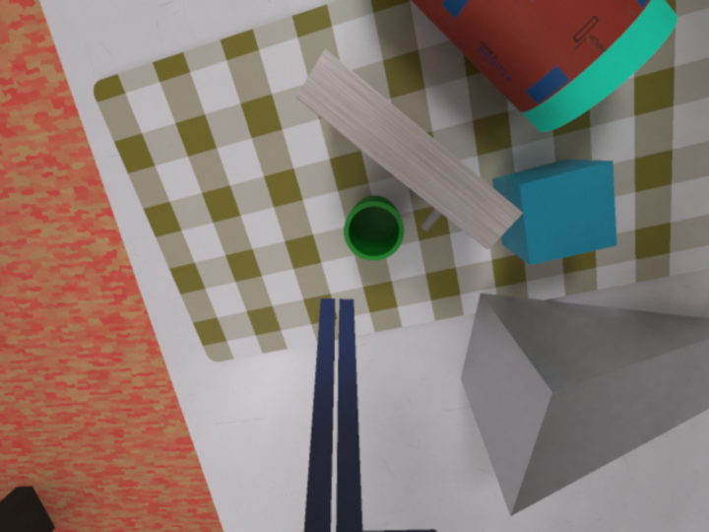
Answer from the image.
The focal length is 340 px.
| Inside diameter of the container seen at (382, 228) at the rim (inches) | 1 |
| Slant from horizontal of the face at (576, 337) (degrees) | 90 |
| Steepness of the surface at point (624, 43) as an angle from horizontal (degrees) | 3 |
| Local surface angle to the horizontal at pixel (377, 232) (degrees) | 0 |
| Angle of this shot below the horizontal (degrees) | 71 |
